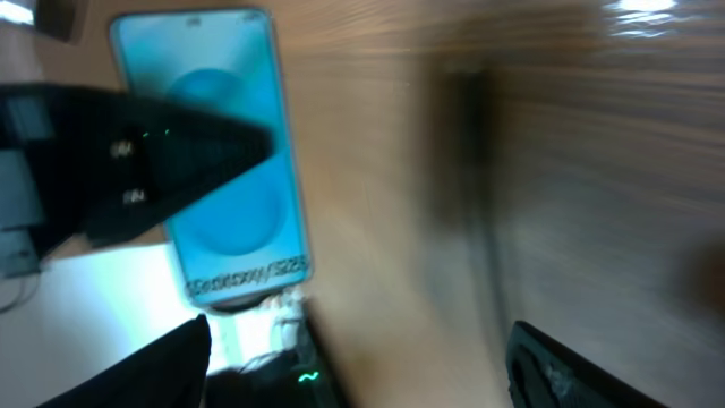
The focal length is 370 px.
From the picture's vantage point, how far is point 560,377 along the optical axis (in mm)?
70

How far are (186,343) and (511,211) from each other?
10.8 cm

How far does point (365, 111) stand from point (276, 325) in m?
0.421

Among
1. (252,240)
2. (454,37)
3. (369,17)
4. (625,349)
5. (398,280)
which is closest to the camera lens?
(625,349)

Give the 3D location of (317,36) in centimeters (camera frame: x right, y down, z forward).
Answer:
(-3.2, -13.1, 28.8)

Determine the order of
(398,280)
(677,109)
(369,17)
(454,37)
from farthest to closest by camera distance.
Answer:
(398,280), (369,17), (454,37), (677,109)

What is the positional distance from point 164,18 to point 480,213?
154 millimetres

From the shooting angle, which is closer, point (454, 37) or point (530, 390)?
point (530, 390)

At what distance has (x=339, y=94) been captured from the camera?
0.878 feet

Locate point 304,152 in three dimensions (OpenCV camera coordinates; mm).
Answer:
(-59, -54, 395)

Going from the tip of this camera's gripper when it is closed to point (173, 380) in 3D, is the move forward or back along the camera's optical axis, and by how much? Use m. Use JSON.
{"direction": "back", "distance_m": 0.019}

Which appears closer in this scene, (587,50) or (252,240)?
(587,50)

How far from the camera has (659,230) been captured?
8.6 centimetres

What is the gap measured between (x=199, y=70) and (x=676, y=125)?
0.166 meters

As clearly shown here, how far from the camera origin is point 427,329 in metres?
0.204

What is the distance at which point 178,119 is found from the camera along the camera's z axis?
149 millimetres

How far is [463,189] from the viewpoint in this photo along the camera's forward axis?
0.152 meters

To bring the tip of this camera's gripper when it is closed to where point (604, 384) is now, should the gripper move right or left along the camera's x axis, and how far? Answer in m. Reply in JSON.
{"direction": "right", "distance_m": 0.042}

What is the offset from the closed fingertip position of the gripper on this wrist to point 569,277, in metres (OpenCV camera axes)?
(0.065, -0.012, 0.017)

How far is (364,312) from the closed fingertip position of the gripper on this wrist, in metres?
0.218

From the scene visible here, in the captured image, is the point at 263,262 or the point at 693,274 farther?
the point at 263,262

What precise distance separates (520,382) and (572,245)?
0.147 ft

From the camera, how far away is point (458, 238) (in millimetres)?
162

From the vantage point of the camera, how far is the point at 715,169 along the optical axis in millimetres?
74

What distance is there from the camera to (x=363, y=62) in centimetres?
21.9

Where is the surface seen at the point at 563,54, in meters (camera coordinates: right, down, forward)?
(0.056, -0.041, 0.101)
